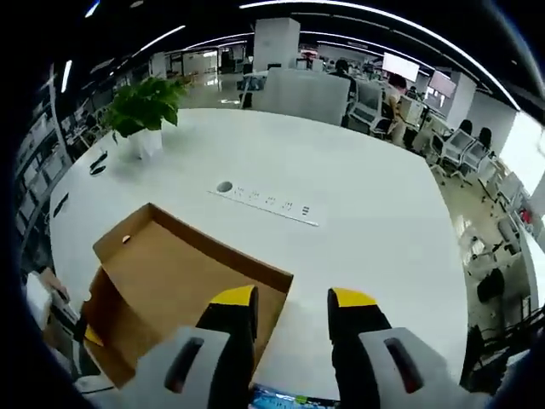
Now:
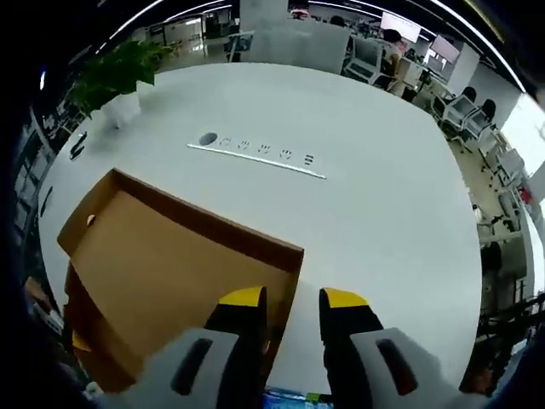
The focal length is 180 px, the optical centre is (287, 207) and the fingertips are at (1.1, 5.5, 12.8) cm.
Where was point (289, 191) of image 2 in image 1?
[288, 236]
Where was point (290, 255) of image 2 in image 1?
[282, 279]
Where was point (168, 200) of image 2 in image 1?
[193, 233]
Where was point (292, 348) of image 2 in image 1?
[279, 354]
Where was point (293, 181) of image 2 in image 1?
[292, 228]
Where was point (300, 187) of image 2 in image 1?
[298, 233]
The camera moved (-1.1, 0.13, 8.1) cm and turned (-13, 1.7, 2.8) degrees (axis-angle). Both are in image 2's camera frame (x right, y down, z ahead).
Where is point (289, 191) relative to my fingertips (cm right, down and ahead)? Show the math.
In image 1: (288, 236)
Lens distortion: small
Without the rotation = (288, 236) rotated by (13, -1.7, -2.8) degrees = (283, 195)
Parallax in x = 283 - 289 = -6 px, too small to triangulate
Estimated depth: about 27.6 cm
Right of the camera = (x - centre x) * depth / focal length = (289 - 287) * 27.6 / 180 = 0.3 cm
Down from the camera = (y - centre y) * depth / focal length = (191 - 207) * 27.6 / 180 = -2.5 cm
Offset = (right, down, depth) - fingertips = (0.3, -2.5, 27.6) - (1.1, 5.5, 12.8) = (-0.8, -8.0, 14.8) cm
Between the fingers? no
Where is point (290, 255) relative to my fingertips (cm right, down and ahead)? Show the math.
In image 1: (282, 279)
Lens distortion: too large to triangulate
Estimated depth: about 15.3 cm
Right of the camera = (x - centre x) * depth / focal length = (290 - 287) * 15.3 / 180 = 0.3 cm
Down from the camera = (y - centre y) * depth / focal length = (255 - 207) * 15.3 / 180 = 4.1 cm
Offset = (right, down, depth) - fingertips = (0.3, 4.1, 15.3) - (1.1, 5.5, 12.8) = (-0.8, -1.4, 2.5) cm
Between the fingers? no
